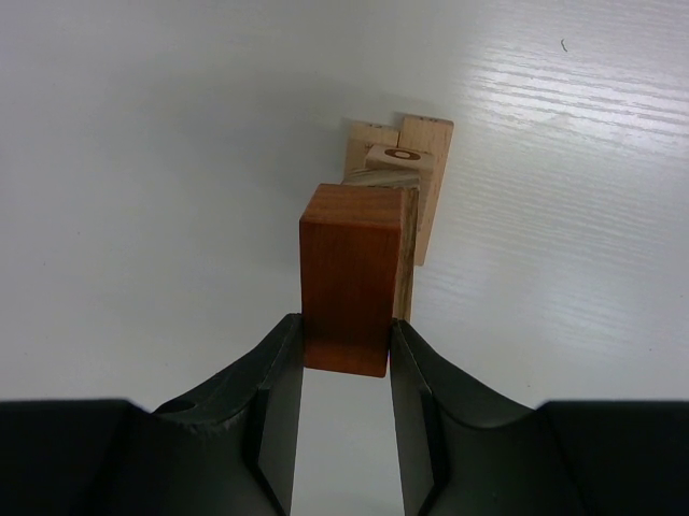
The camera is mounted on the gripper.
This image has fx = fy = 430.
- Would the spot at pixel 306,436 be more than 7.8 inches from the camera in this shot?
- Yes
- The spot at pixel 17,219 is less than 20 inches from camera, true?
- Yes
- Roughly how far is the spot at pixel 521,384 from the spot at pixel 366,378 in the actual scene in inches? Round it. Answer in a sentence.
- The real-world distance between the spot at pixel 521,384 and the spot at pixel 366,378 is approximately 4 inches.
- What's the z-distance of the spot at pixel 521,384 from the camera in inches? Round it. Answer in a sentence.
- The spot at pixel 521,384 has a depth from the camera of 10 inches.
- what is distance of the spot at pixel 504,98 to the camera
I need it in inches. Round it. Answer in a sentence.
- The z-distance from the camera to the spot at pixel 504,98 is 8 inches.
